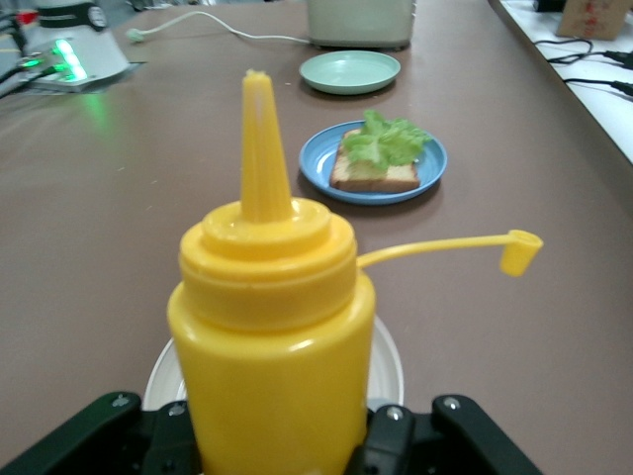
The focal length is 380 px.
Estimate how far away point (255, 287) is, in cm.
7.7
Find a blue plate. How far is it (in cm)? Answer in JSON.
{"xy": [317, 157], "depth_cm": 54.0}
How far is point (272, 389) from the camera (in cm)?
7.8
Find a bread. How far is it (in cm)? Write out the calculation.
Location: (350, 177)
Edge pixels: (335, 165), (414, 188)
Size in pixels = sqrt((414 - 335)**2 + (188 - 165)**2) = 82 px
Actual size ~ 11.0 cm
Depth = focal length * actual size / size in pixels = 380 * 11.0 / 82 = 51.0 cm
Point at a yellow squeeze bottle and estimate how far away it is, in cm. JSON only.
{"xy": [271, 309], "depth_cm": 7.8}
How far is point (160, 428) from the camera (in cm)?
10.4
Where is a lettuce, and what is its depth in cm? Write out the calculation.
Location: (388, 143)
Edge pixels: (354, 134), (420, 152)
Size in pixels = sqrt((420 - 354)**2 + (152 - 134)**2) = 68 px
Actual size ~ 9.4 cm
Depth = focal length * actual size / size in pixels = 380 * 9.4 / 68 = 52.5 cm
